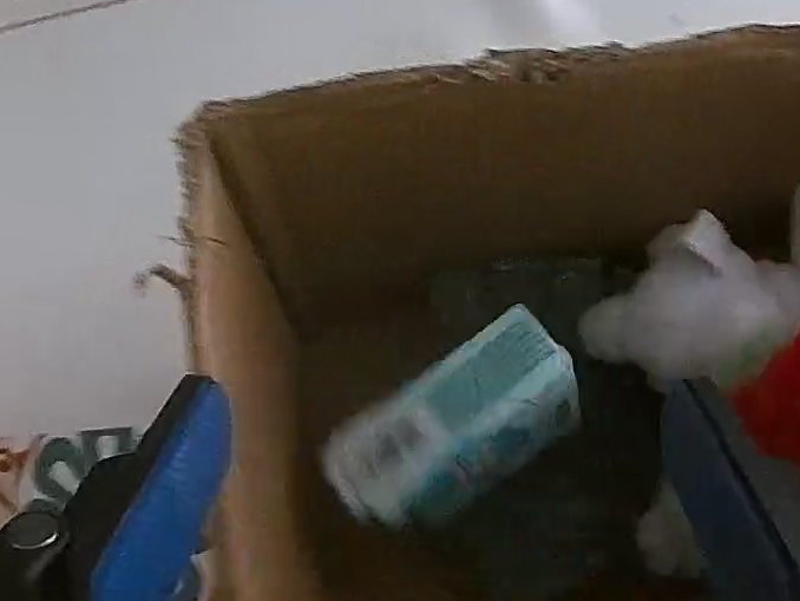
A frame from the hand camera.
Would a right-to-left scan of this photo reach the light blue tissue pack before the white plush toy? no
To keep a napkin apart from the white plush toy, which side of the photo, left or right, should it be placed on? left
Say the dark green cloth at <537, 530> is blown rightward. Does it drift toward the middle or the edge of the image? the edge
